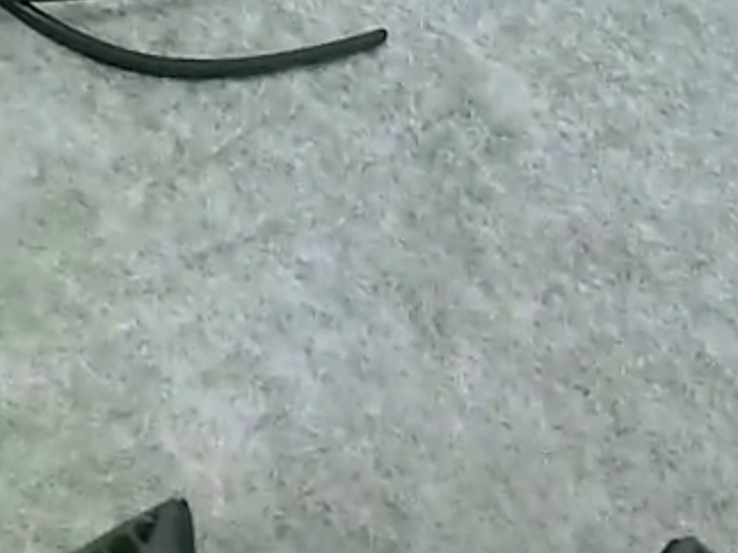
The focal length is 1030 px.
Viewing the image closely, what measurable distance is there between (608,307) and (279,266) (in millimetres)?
81

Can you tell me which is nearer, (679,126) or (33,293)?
(33,293)

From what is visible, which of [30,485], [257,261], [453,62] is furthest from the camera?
[453,62]

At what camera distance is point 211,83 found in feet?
0.745

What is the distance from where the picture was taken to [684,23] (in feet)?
0.996

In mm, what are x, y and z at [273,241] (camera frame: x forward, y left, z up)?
(216, 20, 7)

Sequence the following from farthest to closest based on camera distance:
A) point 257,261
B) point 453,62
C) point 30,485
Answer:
1. point 453,62
2. point 257,261
3. point 30,485

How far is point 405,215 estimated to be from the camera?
233 mm

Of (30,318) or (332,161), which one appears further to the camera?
(332,161)

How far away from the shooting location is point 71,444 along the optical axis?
0.179m

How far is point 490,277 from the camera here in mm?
236

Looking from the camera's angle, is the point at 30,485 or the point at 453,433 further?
the point at 453,433

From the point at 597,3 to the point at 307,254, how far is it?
0.125 m

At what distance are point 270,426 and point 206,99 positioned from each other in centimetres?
7.4

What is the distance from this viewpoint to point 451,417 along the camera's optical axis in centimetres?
21.5

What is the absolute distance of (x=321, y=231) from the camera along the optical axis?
0.727 ft

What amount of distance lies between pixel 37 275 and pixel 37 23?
5.7 centimetres

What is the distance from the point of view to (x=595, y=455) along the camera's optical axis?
0.226 metres

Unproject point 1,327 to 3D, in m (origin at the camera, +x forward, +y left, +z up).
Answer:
(0.183, 0.067, -0.009)

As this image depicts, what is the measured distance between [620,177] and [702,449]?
70 mm

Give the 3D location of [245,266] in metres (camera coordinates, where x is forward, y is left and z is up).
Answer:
(0.210, 0.025, 0.002)

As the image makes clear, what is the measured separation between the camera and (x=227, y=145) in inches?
8.72

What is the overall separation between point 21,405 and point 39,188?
1.77 inches
